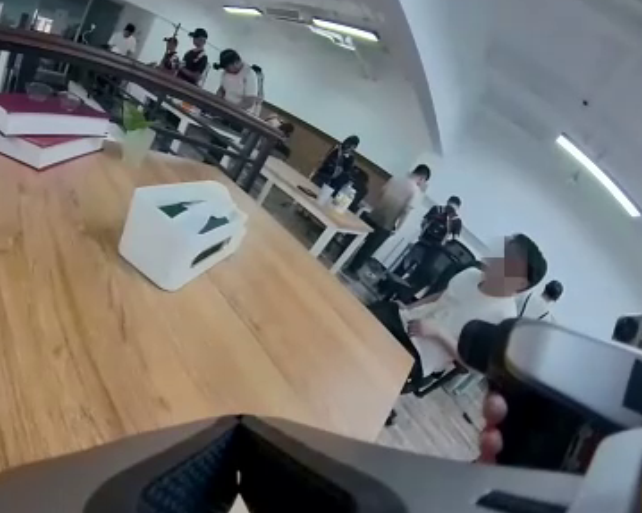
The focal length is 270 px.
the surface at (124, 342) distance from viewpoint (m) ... 0.225
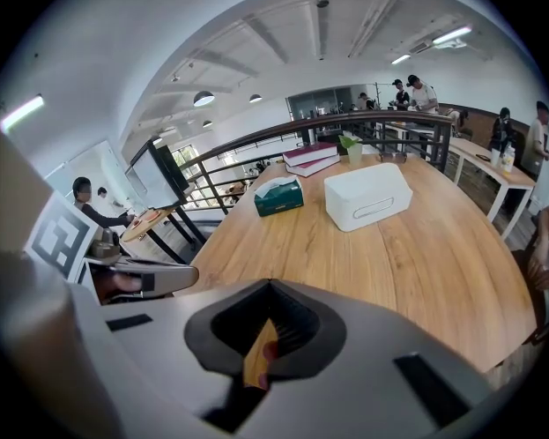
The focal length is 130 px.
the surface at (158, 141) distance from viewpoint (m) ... 3.287
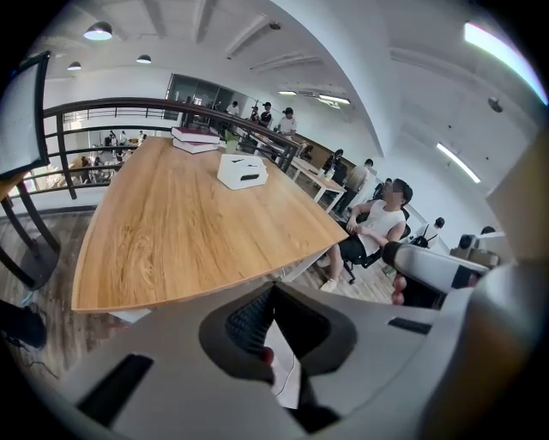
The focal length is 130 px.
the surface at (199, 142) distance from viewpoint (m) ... 0.632
